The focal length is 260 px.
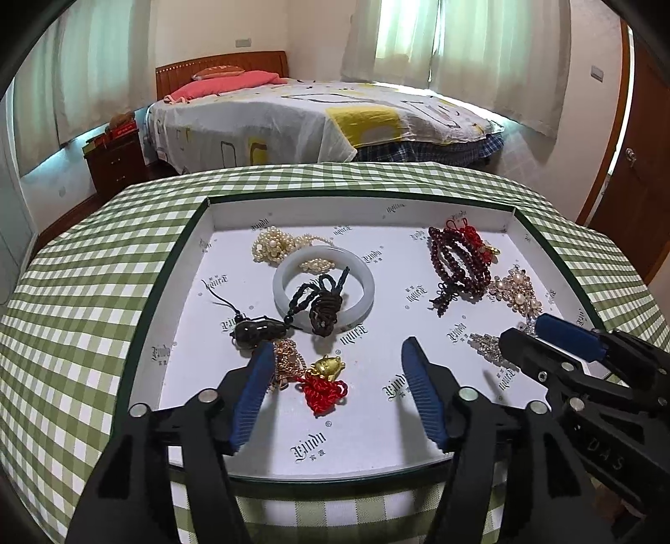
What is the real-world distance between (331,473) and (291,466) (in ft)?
0.065

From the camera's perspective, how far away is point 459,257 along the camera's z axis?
217 mm

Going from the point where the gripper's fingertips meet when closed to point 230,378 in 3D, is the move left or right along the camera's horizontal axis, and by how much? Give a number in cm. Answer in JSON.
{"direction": "left", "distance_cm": 3.9}

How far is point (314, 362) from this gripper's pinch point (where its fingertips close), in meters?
0.022

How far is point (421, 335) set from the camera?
15.9cm

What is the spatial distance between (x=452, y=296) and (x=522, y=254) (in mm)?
132

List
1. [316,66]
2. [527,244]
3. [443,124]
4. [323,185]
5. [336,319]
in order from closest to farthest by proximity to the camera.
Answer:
1. [336,319]
2. [527,244]
3. [323,185]
4. [443,124]
5. [316,66]

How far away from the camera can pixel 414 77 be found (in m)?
1.278

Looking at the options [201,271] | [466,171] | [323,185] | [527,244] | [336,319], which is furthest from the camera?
[466,171]

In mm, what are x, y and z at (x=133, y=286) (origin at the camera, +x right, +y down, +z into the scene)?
(-181, 5, 173)

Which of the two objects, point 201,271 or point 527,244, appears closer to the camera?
point 201,271

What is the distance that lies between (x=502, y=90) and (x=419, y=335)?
1663 mm

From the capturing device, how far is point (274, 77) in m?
1.563

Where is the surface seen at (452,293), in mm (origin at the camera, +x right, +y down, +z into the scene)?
(87, 10, 184)

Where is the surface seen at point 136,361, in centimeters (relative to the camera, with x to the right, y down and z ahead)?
(-10.8, 4.3, 10.1)

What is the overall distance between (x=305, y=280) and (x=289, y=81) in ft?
7.925

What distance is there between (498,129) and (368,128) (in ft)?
4.146

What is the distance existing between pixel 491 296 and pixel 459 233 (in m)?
0.064

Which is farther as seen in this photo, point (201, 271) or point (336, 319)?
point (201, 271)

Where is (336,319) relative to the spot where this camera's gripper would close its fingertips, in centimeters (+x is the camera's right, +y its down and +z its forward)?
(-0.1, -1.3, 1.6)

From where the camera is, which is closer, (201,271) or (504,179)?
(201,271)

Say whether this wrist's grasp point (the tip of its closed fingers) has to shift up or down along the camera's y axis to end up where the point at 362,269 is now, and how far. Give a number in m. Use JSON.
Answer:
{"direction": "up", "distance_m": 0.043}

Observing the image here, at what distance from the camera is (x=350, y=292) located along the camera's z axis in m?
0.181

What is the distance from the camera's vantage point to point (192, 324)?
6.03 inches

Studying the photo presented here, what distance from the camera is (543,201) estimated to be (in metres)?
0.421

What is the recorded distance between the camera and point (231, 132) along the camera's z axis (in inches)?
23.38

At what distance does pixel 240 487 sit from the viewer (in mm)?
89
